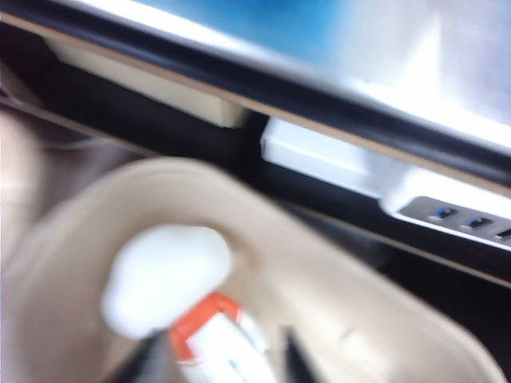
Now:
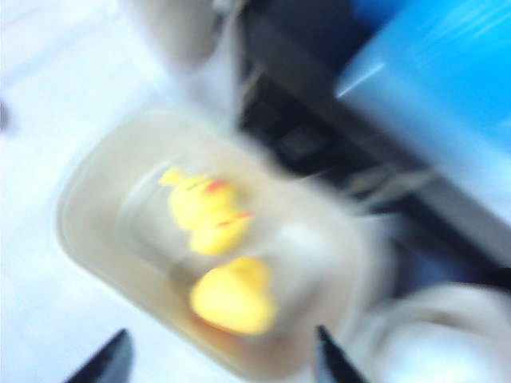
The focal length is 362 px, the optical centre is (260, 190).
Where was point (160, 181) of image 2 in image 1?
out of view
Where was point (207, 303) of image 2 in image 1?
out of view
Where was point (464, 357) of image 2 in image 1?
[188, 252]
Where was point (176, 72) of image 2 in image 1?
out of view
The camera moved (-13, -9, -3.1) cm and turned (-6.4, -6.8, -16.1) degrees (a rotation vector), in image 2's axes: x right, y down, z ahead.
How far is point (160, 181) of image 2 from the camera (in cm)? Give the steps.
In image 1: out of view, so can't triangulate
Depth by eye ≈ 25.6 cm
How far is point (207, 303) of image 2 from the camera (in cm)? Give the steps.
In image 1: out of view, so can't triangulate
Depth by eye ≈ 20.3 cm
